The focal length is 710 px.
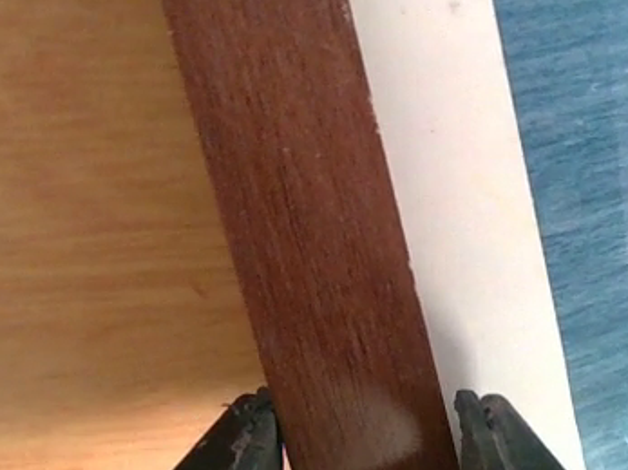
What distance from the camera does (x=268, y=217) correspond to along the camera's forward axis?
0.287 ft

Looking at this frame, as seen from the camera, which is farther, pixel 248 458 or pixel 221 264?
pixel 221 264

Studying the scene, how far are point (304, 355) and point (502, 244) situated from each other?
0.049 meters

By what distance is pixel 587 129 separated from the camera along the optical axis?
0.121 metres

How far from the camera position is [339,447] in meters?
0.090

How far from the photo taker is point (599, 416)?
130mm

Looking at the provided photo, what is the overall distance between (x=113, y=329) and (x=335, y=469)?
4.4 cm

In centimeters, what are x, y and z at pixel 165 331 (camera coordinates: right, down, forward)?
(-2.3, 1.5, 11.6)

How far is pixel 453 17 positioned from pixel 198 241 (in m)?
0.055

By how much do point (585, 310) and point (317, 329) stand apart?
62 millimetres

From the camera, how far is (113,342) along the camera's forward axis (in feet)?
0.377

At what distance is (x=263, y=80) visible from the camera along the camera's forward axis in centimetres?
8.5

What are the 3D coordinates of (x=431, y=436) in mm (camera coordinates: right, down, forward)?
(15, 25, 90)

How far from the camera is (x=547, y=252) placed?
4.85 inches

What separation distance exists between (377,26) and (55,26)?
0.160 ft

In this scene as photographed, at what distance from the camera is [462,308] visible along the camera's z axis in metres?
0.121

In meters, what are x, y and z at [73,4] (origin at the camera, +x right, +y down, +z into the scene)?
(-0.036, -0.034, 0.105)

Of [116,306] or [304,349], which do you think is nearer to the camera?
[304,349]

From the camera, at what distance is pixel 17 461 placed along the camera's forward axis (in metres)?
0.116

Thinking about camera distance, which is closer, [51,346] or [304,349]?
[304,349]

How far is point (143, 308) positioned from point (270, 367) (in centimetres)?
3.4
